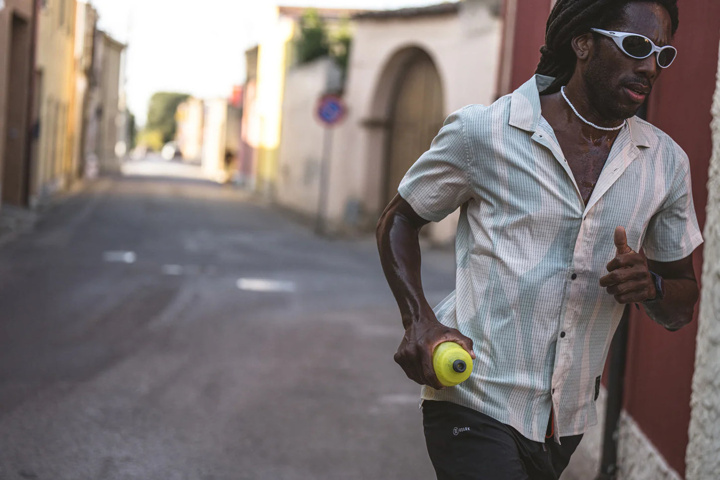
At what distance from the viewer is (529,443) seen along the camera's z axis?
2.45 m

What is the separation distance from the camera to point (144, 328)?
8.27 m

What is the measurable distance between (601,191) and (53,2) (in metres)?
22.0

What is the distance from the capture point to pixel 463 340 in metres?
2.31

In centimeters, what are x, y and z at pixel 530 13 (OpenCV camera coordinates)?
(163, -217, 937)

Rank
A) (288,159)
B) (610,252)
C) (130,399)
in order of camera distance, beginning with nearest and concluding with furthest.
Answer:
(610,252), (130,399), (288,159)

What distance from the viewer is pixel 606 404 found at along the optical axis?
4734 millimetres

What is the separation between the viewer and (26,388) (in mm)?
6082

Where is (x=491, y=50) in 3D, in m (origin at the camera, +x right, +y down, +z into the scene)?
(2.20, -3.19, 16.42)

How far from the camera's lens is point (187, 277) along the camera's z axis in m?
11.6

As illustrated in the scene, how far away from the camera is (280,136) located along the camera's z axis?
33.4 metres

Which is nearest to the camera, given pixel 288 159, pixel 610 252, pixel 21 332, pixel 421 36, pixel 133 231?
pixel 610 252

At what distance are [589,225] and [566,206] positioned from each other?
0.25 feet

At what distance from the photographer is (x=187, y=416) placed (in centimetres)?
572

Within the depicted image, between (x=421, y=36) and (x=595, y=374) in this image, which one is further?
(x=421, y=36)

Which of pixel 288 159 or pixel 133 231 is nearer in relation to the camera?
pixel 133 231

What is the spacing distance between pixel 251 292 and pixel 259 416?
4.98m

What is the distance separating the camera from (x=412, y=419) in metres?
6.05

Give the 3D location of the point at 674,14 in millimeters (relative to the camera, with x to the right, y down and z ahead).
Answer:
(807, -580, 2512)

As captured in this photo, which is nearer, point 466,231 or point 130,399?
point 466,231

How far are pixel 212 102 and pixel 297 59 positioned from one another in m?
43.9

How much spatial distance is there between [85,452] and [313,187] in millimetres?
21593

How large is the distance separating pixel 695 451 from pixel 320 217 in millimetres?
17269
